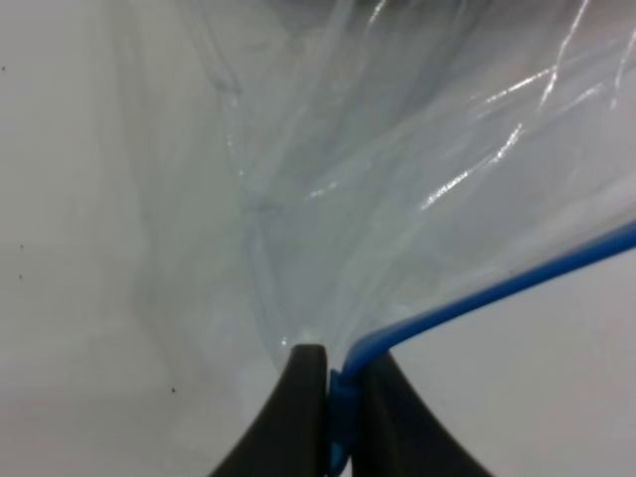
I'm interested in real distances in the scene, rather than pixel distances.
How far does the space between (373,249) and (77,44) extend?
0.110m

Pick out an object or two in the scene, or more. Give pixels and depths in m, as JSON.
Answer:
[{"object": "strip", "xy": [497, 288], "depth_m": 0.180}]

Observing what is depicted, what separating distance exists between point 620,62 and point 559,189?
0.038 metres

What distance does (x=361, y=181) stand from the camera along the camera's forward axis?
184 mm

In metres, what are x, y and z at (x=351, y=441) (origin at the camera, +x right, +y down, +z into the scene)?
(0.005, 0.036, 0.108)

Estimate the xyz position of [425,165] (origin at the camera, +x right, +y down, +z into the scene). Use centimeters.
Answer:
(3.1, -2.3, 18.1)

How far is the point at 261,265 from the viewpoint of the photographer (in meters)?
0.188

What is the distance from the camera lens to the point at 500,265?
178mm

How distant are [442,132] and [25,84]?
128 millimetres

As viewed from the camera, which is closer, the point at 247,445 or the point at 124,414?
the point at 247,445

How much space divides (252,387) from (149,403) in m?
0.033

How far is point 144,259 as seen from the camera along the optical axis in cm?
18.7

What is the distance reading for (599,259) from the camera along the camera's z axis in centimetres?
17.1

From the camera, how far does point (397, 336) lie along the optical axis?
0.597 ft

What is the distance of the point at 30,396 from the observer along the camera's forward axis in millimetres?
192

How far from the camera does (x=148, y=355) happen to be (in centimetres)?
18.7

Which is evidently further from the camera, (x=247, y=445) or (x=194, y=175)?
(x=194, y=175)
